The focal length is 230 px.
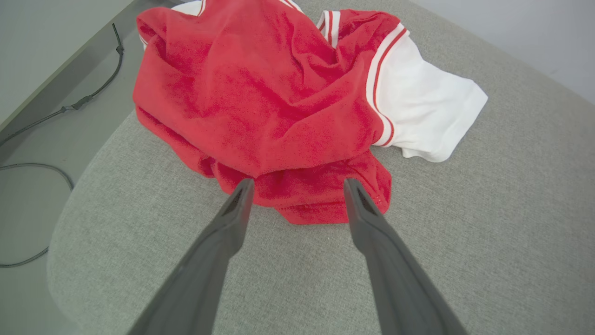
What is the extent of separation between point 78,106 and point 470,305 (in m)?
0.826

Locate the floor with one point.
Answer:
(27,195)

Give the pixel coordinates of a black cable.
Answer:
(78, 103)

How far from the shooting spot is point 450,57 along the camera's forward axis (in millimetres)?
245

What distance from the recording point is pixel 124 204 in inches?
7.04

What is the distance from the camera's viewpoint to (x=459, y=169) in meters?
0.193

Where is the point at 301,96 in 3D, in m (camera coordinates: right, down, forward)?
(0.004, -0.049, 0.172)

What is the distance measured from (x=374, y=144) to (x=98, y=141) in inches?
25.39

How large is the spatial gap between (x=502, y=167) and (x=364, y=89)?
5.76 inches

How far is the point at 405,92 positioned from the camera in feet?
0.683

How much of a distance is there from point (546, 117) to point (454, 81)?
0.128 metres

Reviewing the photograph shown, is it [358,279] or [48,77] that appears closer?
[358,279]

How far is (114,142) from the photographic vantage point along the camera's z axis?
0.650ft

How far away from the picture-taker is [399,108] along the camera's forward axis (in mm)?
197

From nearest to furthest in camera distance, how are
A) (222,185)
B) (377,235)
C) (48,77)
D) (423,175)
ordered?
(377,235) → (222,185) → (423,175) → (48,77)

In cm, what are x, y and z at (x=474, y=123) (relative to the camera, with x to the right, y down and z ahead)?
(17.1, -3.6, 21.1)

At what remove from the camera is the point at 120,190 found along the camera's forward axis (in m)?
0.183

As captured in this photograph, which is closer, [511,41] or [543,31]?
[543,31]

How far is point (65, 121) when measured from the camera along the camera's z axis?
54.4cm
